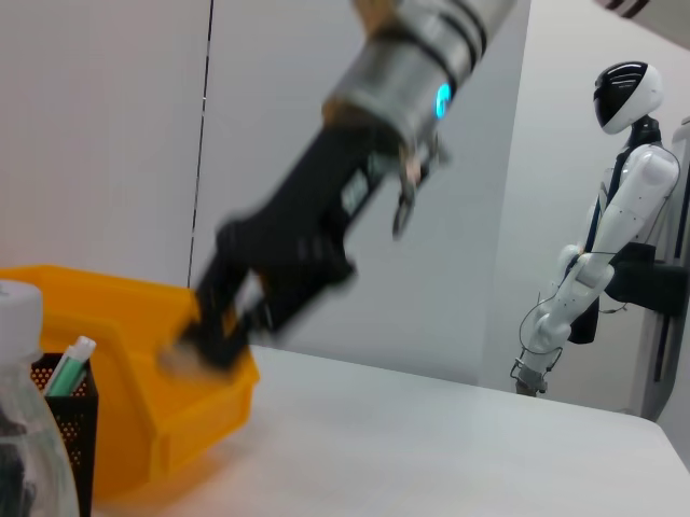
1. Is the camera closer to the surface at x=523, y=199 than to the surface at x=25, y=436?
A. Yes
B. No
B
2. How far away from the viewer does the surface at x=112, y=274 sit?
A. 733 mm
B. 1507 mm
A
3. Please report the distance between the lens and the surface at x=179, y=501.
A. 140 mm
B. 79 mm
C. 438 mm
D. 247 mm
C
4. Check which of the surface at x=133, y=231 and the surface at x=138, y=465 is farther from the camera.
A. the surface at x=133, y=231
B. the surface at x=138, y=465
A
